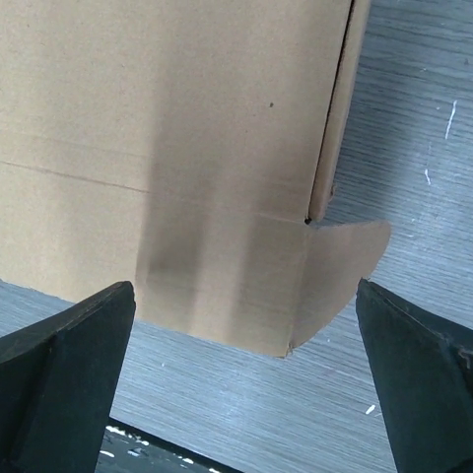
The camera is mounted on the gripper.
Question: How far to the left or right of where the gripper is pointing is the cardboard at (146,142)?
1) 3 centimetres to the left
2) 3 centimetres to the right
Answer: 1

Question: how far do the fingers have to go forward to get to the cardboard at (146,142)
1) 3 centimetres
2) 7 centimetres
3) 5 centimetres
Answer: 1

